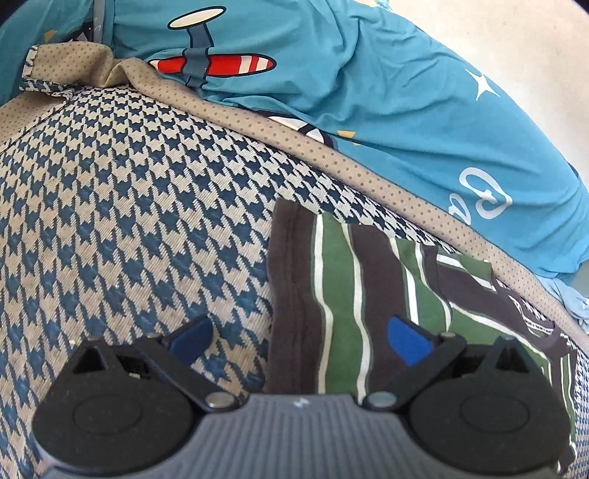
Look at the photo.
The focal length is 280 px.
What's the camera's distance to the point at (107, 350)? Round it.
7 centimetres, roughly.
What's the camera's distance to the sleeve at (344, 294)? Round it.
19 centimetres, roughly.
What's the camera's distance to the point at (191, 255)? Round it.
17 centimetres, roughly.
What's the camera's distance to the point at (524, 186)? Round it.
24 centimetres, roughly.
